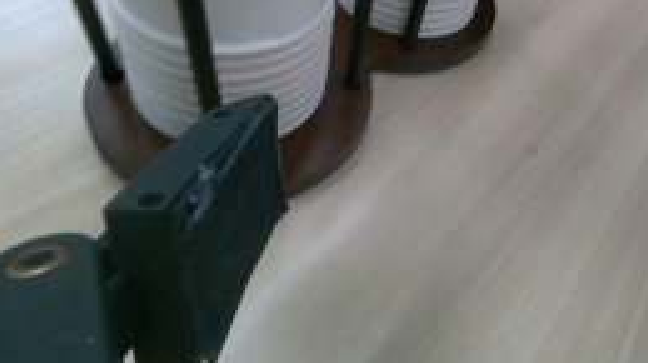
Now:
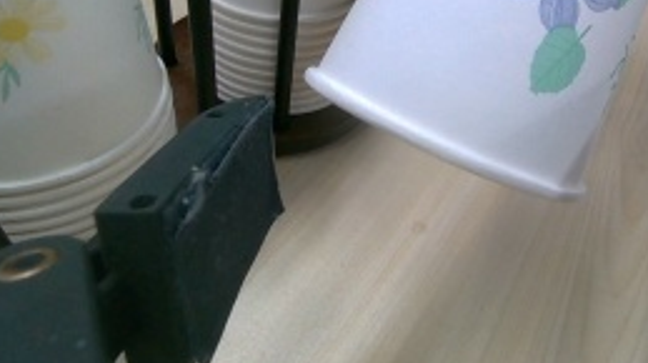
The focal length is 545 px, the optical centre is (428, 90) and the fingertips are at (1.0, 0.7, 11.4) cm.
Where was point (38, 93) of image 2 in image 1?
out of view
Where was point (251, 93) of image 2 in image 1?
[387, 14]
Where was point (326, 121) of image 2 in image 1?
[456, 44]
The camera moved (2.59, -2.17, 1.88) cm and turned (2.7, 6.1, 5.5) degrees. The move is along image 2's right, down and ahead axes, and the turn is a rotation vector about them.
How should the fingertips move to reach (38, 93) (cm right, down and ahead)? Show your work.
In image 1: out of view, so can't triangulate
Estimated depth ≈ 12.7 cm
Right of the camera = (x − centre x) × depth ÷ focal length = (38 − 428) × 12.7 ÷ 545 = -9.1 cm
Down from the camera = (y − centre y) × depth ÷ focal length = (93 − 90) × 12.7 ÷ 545 = 0.1 cm
From the fingertips = (right, down, depth) − fingertips = (-9.1, 0.1, 12.7) − (1.0, 0.7, 11.4) = (-10.1, -0.6, 1.3) cm
Between the fingers? no
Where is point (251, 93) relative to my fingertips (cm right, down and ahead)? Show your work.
In image 1: (387, 14)
Lens distortion: small
Corrected for the turn = (387, 14) rotated by (-2.7, -6.1, -5.5) degrees = (322, 46)
Parallax in x = 322 − 251 = 71 px
Pixels from centre = 322 − 428 = -106 px
Depth = (focal length × move right − pixels from centre × move ahead) ÷ parallax = (545 × 2.59 − (-106) × 1.88) ÷ 71 = (1411.55 − (-199.28)) ÷ 71 = 1610.83 ÷ 71 = 22.7 cm
Right of the camera = (x − centre x) × depth ÷ focal length = (251 − 428) × 22.7 ÷ 545 = -7.4 cm
Down from the camera = (y − centre y) × depth ÷ focal length = (93 − 90) × 22.7 ÷ 545 = 0.1 cm
From the fingertips = (right, down, depth) − fingertips = (-7.4, 0.1, 22.7) − (1.0, 0.7, 11.4) = (-8.4, -0.6, 11.3) cm
Between the fingers? no
